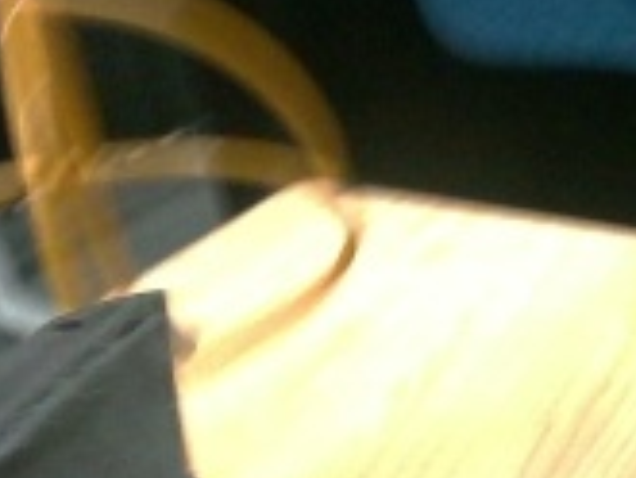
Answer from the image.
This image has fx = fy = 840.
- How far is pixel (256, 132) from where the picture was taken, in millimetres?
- 1748 millimetres
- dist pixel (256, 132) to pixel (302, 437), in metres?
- 1.339 metres
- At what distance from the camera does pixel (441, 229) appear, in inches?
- 25.9 inches
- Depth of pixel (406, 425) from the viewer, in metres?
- 0.444 metres
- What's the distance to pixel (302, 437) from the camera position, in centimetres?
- 45.2 centimetres
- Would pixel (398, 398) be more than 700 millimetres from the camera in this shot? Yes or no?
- no
